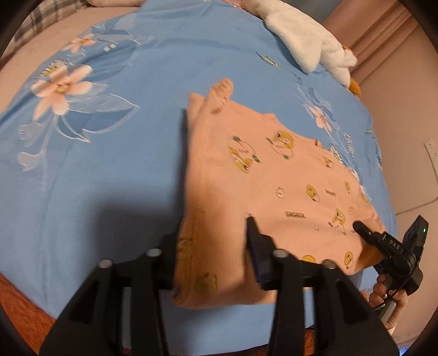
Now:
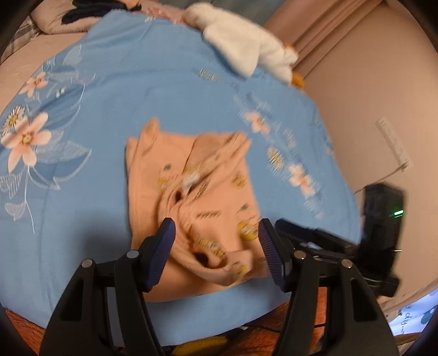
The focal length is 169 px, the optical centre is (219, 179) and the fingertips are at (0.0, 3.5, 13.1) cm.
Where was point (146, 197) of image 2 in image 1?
[213, 161]
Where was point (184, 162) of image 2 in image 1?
[254, 137]
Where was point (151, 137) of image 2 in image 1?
[221, 98]
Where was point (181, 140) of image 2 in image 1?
[250, 113]
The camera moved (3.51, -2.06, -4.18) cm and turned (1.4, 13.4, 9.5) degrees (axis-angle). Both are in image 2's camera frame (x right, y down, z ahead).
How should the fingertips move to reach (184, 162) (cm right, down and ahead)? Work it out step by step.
Same point in image 1: (254, 137)
Lens distortion: small
With the camera's turn undone = (254, 137) rotated by (-1.4, -13.4, -9.5) degrees = (207, 140)
Shift in x = 207 - 184 = 23 px
Pixels from centre = 207 - 219 = -12 px
Depth = (focal length * move right - pixels from centre * move ahead) / shift = (169 * 3.51 - (-12) * (-4.18)) / 23 = (593.19 - 50.16) / 23 = 543.03 / 23 = 23.6 cm
Right of the camera ≈ -5.1 cm
Down from the camera ≈ -2.4 cm
Offset = (right, down, depth) - fingertips = (-5.1, -2.4, 23.6) - (0.0, 3.5, 13.1) = (-5.1, -5.9, 10.5) cm
Is that point where the fingertips would close? no
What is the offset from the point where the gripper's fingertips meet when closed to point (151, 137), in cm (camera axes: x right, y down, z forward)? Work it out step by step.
Same point in image 1: (221, 98)
Lens distortion: small
With the camera's turn undone = (221, 98) rotated by (-1.4, -13.4, -9.5) degrees = (168, 104)
Shift in y = 104 - 137 = -33 px
Pixels from centre = 104 - 179 = -75 px
Depth = (focal length * move down - pixels from centre * move ahead) / shift = (169 * (-2.06) - (-75) * (-4.18)) / (-33) = (-348.14 - 313.5) / (-33) = -661.64 / (-33) = 20.0 cm
Right of the camera ≈ -8.8 cm
Down from the camera ≈ -5.4 cm
Offset = (right, down, depth) - fingertips = (-8.8, -5.4, 20.0) - (0.0, 3.5, 13.1) = (-8.8, -8.9, 6.9) cm
Is that point where the fingertips would close? no
